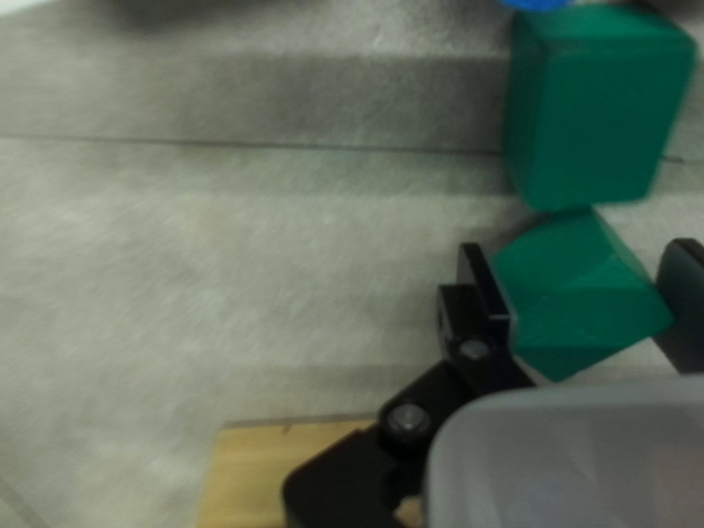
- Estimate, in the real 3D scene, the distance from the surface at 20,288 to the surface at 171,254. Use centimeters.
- 6 centimeters.
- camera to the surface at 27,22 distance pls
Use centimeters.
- 13 centimeters.
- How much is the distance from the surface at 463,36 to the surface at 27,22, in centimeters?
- 11 centimeters.
